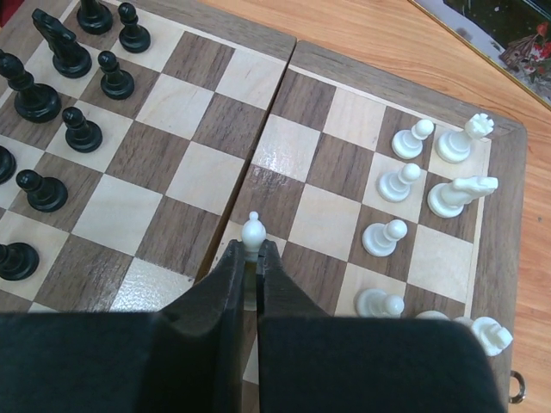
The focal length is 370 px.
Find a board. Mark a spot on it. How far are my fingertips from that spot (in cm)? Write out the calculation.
Where the fingertips would meet: pixel (254, 253), depth ≈ 14.9 cm
Board: pixel (344, 103), depth ≈ 19.9 cm
Forward = object depth − fingertip depth = 19.9 − 14.9 = 5.0 cm
Right of the fingertips ≈ 4.7 cm
Down from the fingertips ≈ -7.4 cm
Straight-line distance = √(forward² + right² + down²) = √(5.0² + 4.7² + (-7.4)²) = 10.1 cm
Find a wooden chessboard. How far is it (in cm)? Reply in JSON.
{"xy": [244, 132], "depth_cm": 18.5}
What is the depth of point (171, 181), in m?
0.173
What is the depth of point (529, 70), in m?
0.244
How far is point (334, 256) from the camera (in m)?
0.171
